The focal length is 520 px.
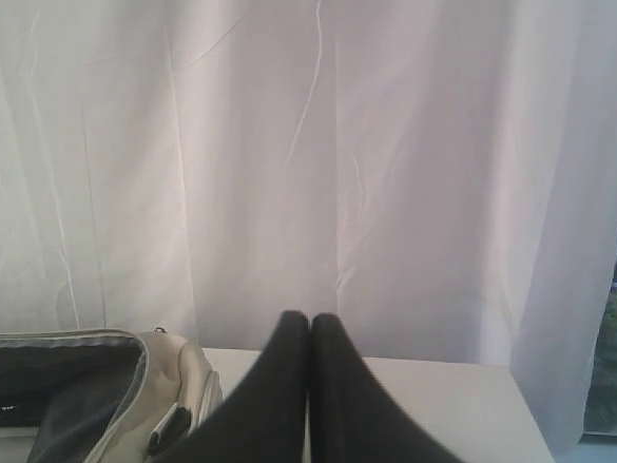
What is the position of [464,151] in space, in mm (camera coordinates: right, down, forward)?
(222, -114, 736)

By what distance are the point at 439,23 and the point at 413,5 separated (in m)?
0.041

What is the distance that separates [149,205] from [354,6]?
426 millimetres

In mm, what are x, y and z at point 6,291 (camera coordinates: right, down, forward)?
(-517, 103, 905)

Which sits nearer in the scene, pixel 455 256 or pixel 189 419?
pixel 189 419

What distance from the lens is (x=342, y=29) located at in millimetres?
686

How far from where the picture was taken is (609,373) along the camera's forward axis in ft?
6.090

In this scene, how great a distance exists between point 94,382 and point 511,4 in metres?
0.648

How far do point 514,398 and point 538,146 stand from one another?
347 millimetres

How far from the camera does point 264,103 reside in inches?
28.85

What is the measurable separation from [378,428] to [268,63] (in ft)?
2.264

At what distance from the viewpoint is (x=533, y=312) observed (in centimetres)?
76.9

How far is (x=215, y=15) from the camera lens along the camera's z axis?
0.694 metres

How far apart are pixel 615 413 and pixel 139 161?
1.644m

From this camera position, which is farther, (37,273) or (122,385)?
(37,273)

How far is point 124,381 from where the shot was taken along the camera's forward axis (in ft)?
1.619

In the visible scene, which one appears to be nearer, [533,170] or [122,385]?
[122,385]

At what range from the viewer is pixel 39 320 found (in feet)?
3.029

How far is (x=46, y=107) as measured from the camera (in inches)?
30.40

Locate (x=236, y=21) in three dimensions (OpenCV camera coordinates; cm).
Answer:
(-9.6, -28.2, 69.3)

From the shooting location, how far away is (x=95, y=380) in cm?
51.9
